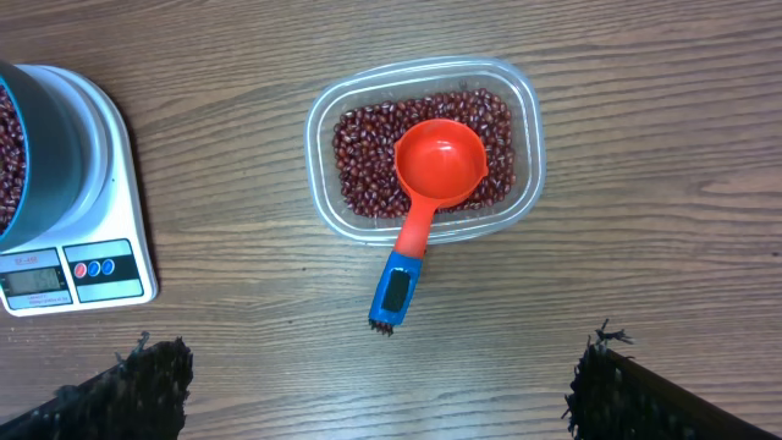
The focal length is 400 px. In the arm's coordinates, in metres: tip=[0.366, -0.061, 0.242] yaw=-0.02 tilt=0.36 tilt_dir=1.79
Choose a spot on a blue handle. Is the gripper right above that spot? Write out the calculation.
Blue handle: at (397, 282)
Going straight down, the gripper lands at: (412, 251)
Error right in the picture ≈ -0.009 m
Error up in the picture ≈ -0.019 m
Picture right, in the arm's axes = (cos(yaw), sin(yaw)) = (cos(-0.02), sin(-0.02)) = (1.000, -0.020)
Picture up, in the arm's axes = (-sin(yaw), cos(yaw)) = (0.020, 1.000)
Move = error right · picture right + error up · picture up = -0.009 · (1.000, -0.020) + (-0.019) · (0.020, 1.000) = (-0.009, -0.019) m
Target = tip + move = (0.366, -0.061) + (-0.009, -0.019) = (0.357, -0.080) m
Length of the move = √((-0.009)² + (-0.019)²) = 0.021 m
Lined up (within 0.02 m)? 0.021 ≥ 0.02, so no
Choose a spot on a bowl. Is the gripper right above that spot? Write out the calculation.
Bowl: at (408, 80)
Going straight down, the gripper lands at: (412, 251)
Error right in the picture ≈ -0.003 m
Error up in the picture ≈ 0.115 m
Picture right, in the arm's axes = (cos(yaw), sin(yaw)) = (cos(-0.02), sin(-0.02)) = (1.000, -0.020)
Picture up, in the arm's axes = (-sin(yaw), cos(yaw)) = (0.020, 1.000)
Move = error right · picture right + error up · picture up = -0.003 · (1.000, -0.020) + 0.115 · (0.020, 1.000) = (-0.001, 0.115) m
Target = tip + move = (0.366, -0.061) + (-0.001, 0.115) = (0.365, 0.054) m
Length of the move = √((-0.001)² + 0.115²) = 0.115 m
Lined up (within 0.02 m)? 0.115 ≥ 0.02, so no
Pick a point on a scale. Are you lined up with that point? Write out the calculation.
Scale: at (80, 269)
Going straight down, the gripper lands at: (412, 251)
Error right in the picture ≈ -0.306 m
Error up in the picture ≈ -0.034 m
Picture right, in the arm's axes = (cos(yaw), sin(yaw)) = (cos(-0.02), sin(-0.02)) = (1.000, -0.020)
Picture up, in the arm's axes = (-sin(yaw), cos(yaw)) = (0.020, 1.000)
Move = error right · picture right + error up · picture up = -0.306 · (1.000, -0.020) + (-0.034) · (0.020, 1.000) = (-0.307, -0.028) m
Target = tip + move = (0.366, -0.061) + (-0.307, -0.028) = (0.059, -0.089) m
Length of the move = √((-0.307)² + (-0.028)²) = 0.308 m
Lined up (within 0.02 m)? 0.308 ≥ 0.02, so no
